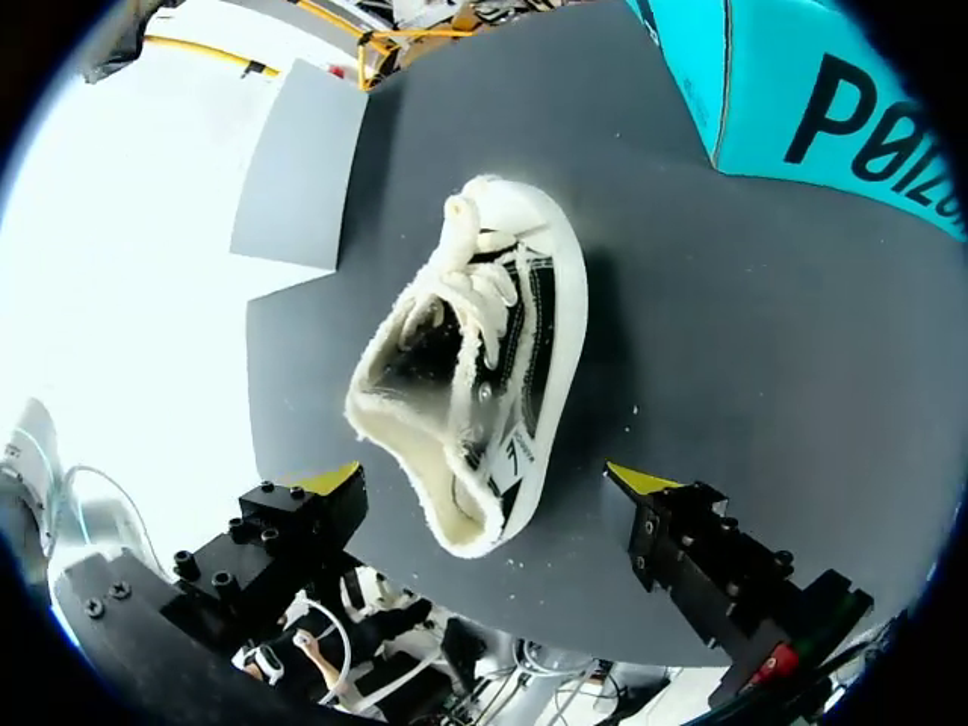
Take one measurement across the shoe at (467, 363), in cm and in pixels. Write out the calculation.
Real size ≈ 12.0 cm
Edges: (374, 337), (567, 392)
Size in the image = sqrt((567 - 374)^2 + (392 - 337)^2) = 201 px
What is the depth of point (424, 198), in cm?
27.3
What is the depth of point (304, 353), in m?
0.388
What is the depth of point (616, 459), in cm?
19.2
